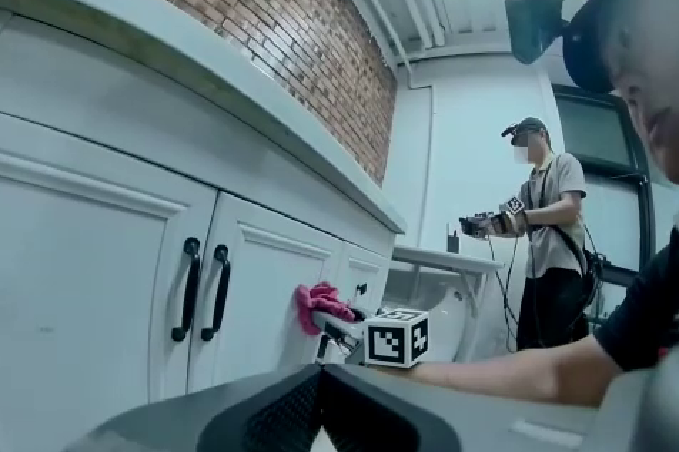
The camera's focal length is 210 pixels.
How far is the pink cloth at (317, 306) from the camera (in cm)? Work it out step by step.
Real size ≈ 7.9 cm
Endpoints: (297, 314), (337, 299)
Size in the image = √((337 - 297)² + (314 - 299)²) = 43 px
Distance = focal length × real size / size in the image = 210 × 7.9 / 43 = 38.6 cm
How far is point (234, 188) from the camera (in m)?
0.256
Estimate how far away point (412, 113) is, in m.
1.669
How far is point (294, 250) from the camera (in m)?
0.359
